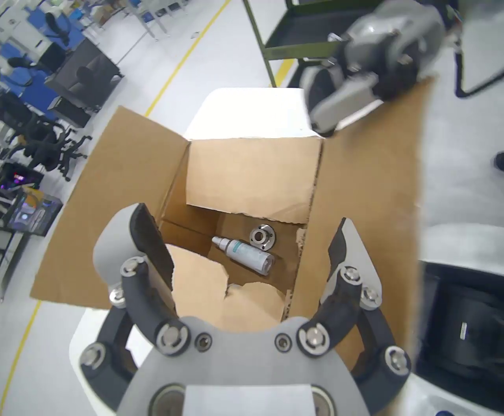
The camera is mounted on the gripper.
Does the width of the white spray bottle exceed 3 inches?
1) No 2) Yes
1
Estimate depth: the metal flange.
1) 23 inches 2) 15 inches
2
